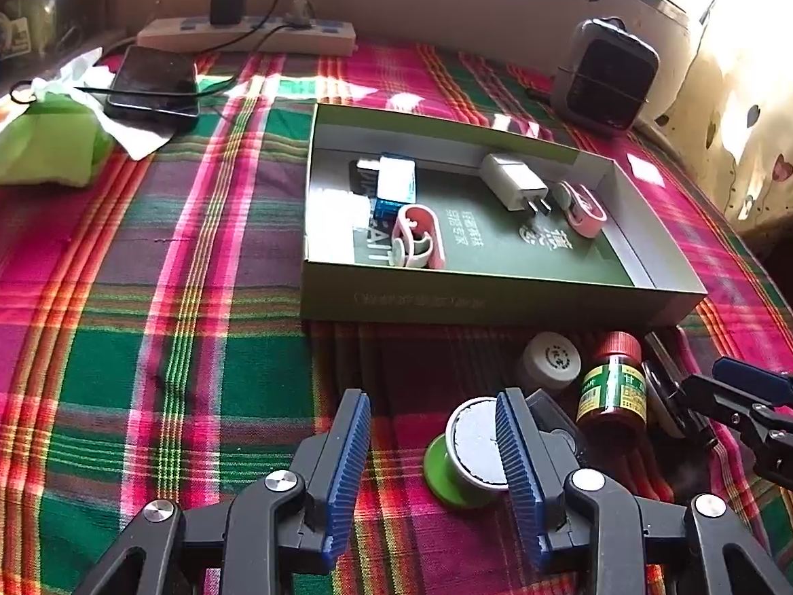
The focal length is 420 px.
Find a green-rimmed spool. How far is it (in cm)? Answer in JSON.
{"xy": [470, 453], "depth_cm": 12.7}
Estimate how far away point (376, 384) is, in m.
0.17
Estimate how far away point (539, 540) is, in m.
0.07
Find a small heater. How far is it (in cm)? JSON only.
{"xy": [606, 76], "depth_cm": 40.8}
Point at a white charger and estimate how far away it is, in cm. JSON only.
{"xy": [512, 181], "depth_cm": 26.7}
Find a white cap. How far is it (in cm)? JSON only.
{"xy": [549, 361], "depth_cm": 17.8}
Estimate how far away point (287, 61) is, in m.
0.37
